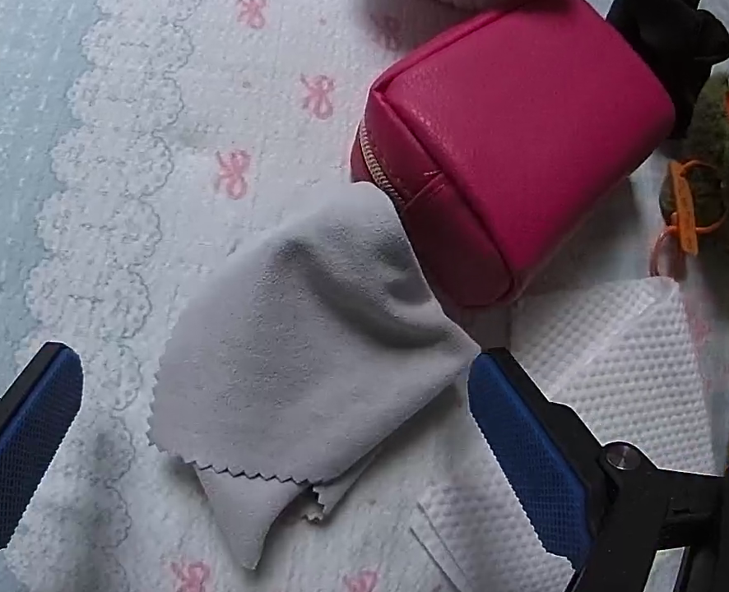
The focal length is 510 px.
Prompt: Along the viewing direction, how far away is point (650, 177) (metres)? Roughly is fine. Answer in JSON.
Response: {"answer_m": 0.19}

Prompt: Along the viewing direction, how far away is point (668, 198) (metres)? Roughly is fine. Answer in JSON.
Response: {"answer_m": 0.18}

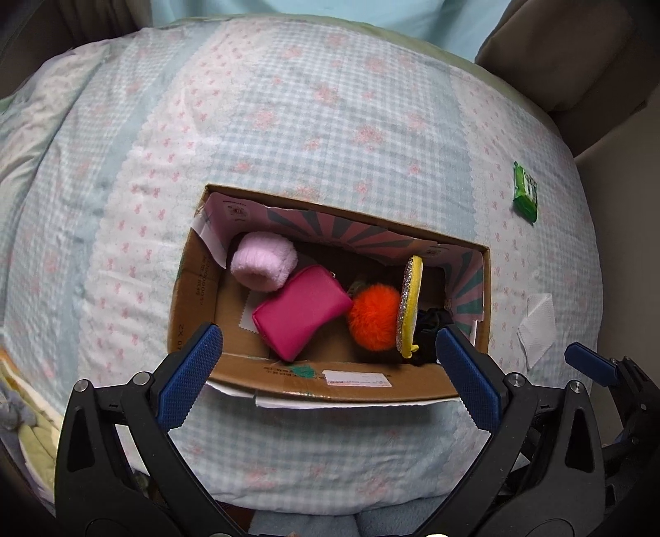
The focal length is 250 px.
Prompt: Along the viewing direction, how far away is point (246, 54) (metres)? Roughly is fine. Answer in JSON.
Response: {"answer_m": 0.39}

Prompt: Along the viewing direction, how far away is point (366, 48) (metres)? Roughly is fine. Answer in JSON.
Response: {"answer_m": 0.44}

